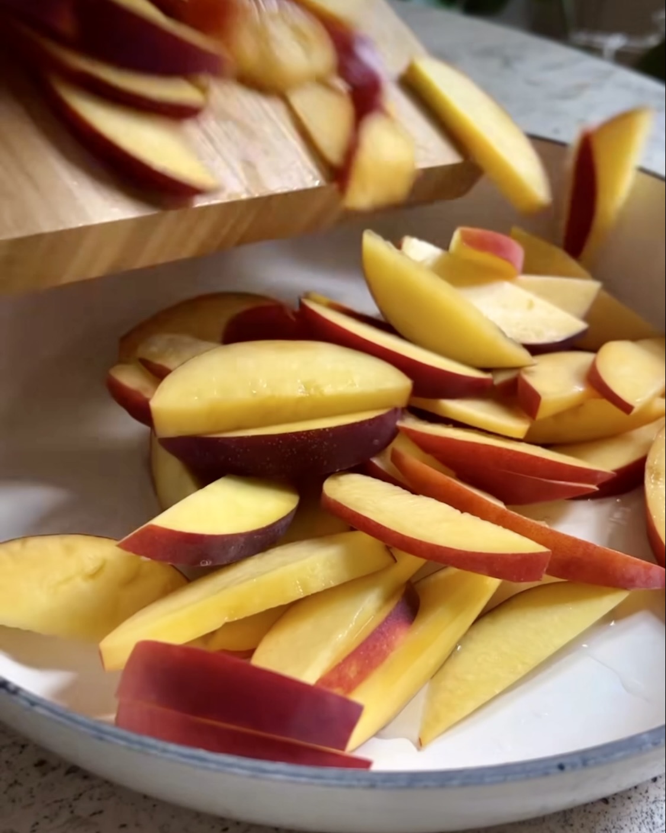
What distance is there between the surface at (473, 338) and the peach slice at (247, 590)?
Around 10.7 cm.
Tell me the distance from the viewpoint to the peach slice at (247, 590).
Around 26.2 cm.
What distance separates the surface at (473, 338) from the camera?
Around 33.3 cm.
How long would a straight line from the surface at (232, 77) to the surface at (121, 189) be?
Around 5.3 cm.
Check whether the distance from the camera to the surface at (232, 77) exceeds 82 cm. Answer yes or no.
No.
